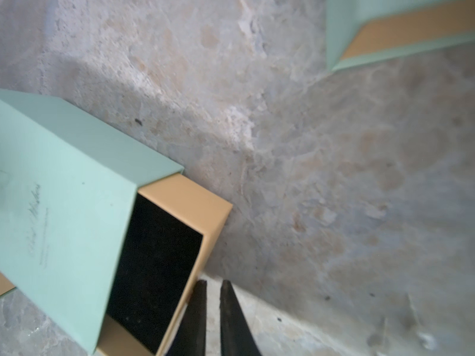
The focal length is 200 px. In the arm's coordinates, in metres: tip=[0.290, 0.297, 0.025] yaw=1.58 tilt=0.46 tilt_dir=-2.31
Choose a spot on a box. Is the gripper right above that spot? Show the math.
Box: pixel (64, 171)
Where the gripper would land: (224, 277)
Offset right in the image ≈ -0.058 m
Offset up in the image ≈ 0.054 m
Image right, in the arm's axes = (cos(yaw), sin(yaw)) = (cos(1.58), sin(1.58)) = (-0.009, 1.000)
Image up, in the arm's axes = (-sin(yaw), cos(yaw)) = (-1.000, -0.009)
Move = offset right · image right + offset up · image up = -0.058 · (-0.009, 1.000) + 0.054 · (-1.000, -0.009) = (-0.053, -0.058) m
New position = tip + move = (0.290, 0.297) + (-0.053, -0.058) = (0.237, 0.239) m
Distance to move = √((-0.053)² + (-0.058)²) = 0.079 m
Lined up (within 0.02 m)? 0.079 ≥ 0.02, so no
